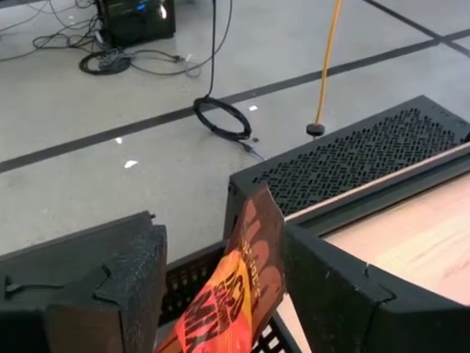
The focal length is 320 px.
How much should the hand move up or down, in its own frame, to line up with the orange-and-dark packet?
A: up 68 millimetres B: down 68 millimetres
B: down 68 millimetres
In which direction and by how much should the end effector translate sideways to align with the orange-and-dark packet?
Right 6 millimetres.
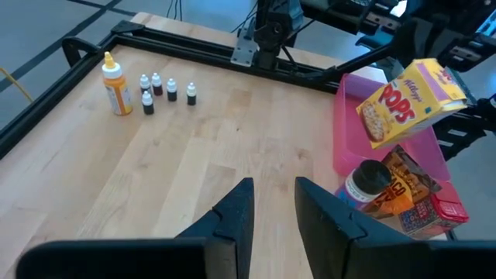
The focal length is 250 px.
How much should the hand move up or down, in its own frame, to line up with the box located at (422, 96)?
Up 8 millimetres.
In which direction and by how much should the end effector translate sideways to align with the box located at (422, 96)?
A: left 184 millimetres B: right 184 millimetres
B: right 184 millimetres
